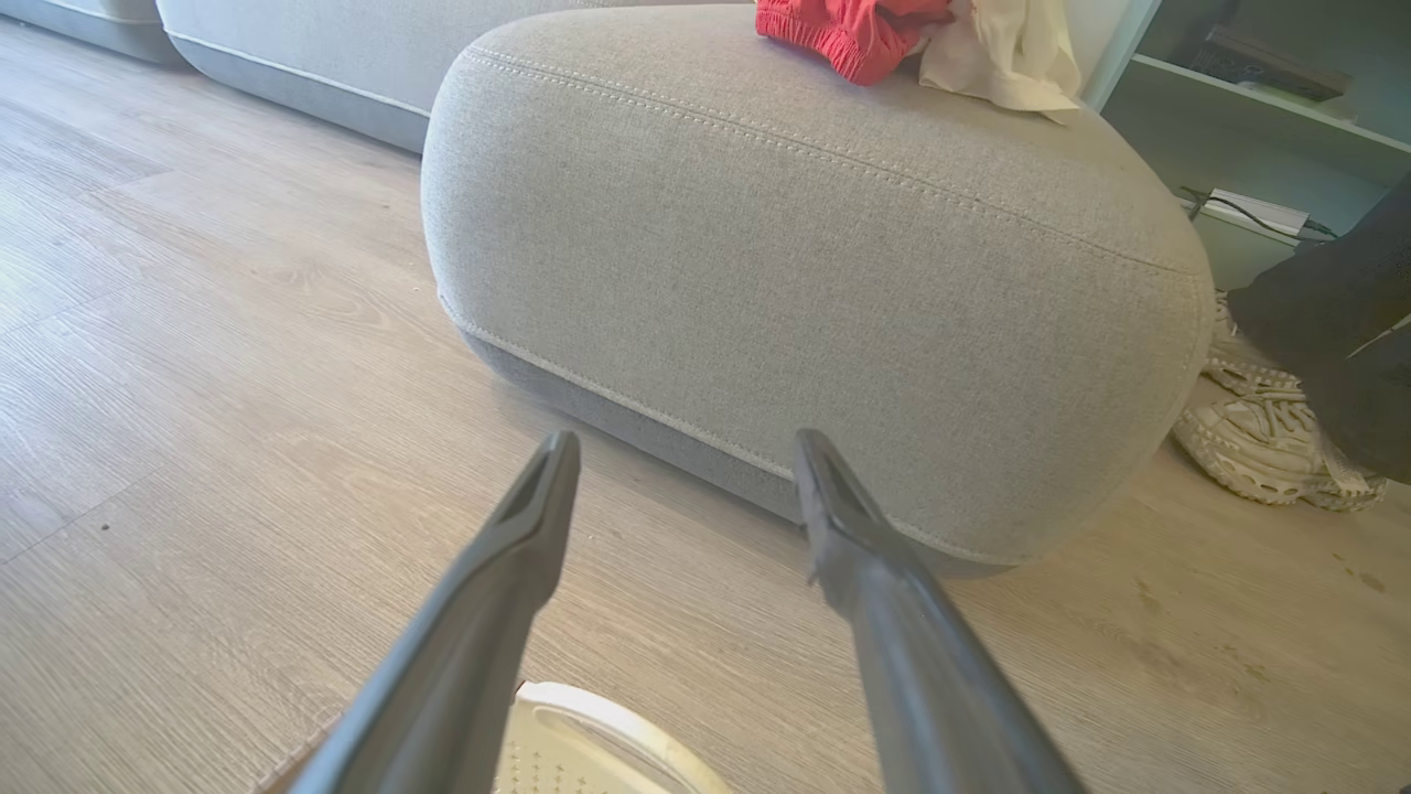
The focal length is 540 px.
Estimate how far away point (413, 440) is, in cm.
51.3
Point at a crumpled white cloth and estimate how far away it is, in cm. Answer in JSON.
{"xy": [1008, 51], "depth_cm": 33.5}
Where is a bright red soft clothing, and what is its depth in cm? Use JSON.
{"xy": [853, 33], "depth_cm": 31.9}
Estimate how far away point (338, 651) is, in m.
0.365
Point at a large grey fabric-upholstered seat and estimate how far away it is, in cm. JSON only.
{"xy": [794, 254], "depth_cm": 32.2}
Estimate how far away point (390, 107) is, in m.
0.915
